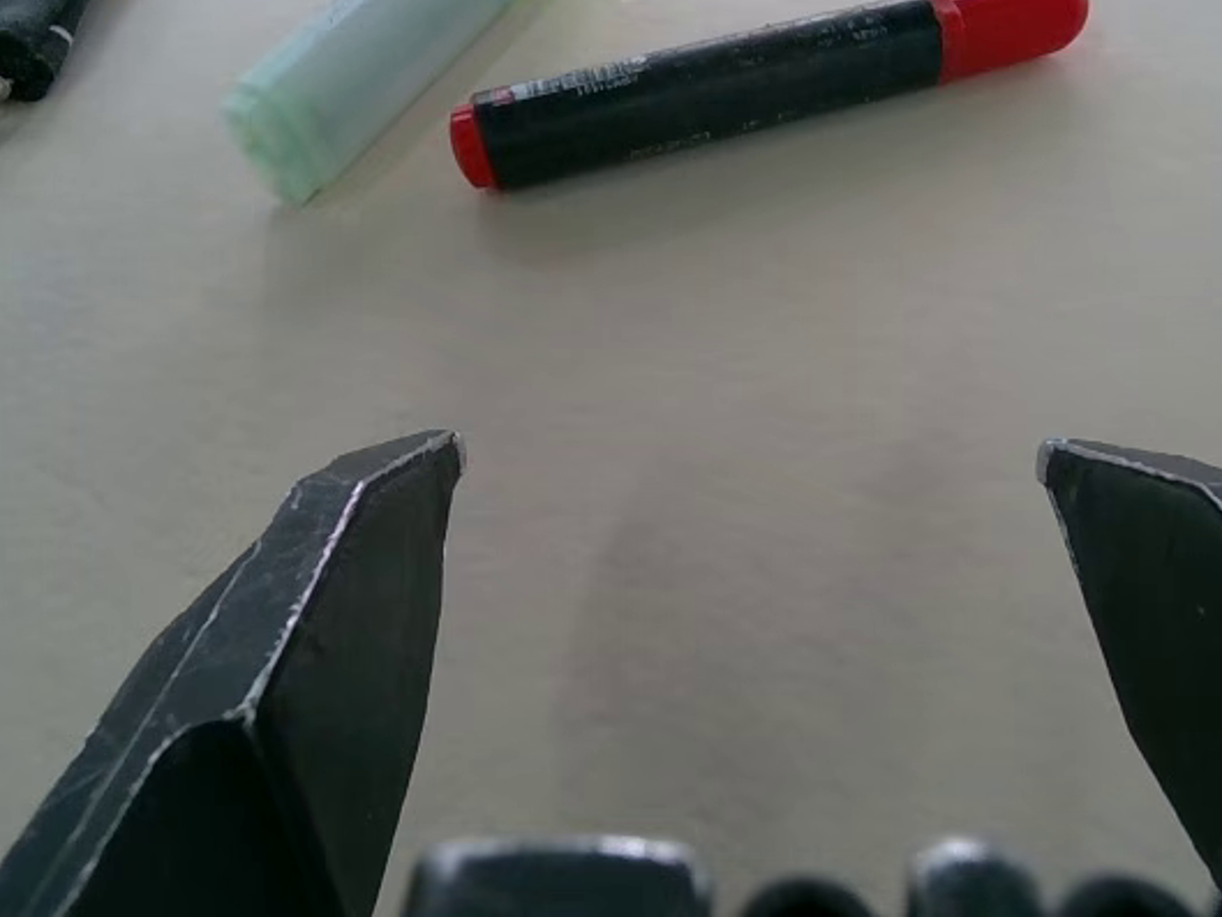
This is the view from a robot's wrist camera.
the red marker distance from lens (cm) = 17
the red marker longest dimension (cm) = 12
